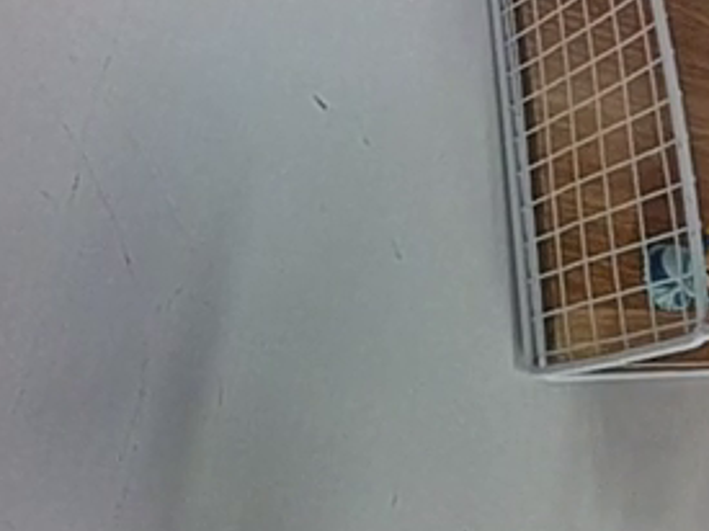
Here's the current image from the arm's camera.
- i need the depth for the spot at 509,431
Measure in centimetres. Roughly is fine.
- About 29 centimetres from the camera.
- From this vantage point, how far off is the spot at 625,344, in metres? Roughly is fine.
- The camera is 0.30 metres from the spot at 625,344.
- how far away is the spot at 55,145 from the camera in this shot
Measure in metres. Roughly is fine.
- 0.24 metres from the camera.
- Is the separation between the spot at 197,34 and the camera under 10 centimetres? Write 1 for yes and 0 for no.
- 0
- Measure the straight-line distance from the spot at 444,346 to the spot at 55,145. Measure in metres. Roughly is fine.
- Around 0.14 metres, point to point.
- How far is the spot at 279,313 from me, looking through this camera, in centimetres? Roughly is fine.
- 26 centimetres or so.
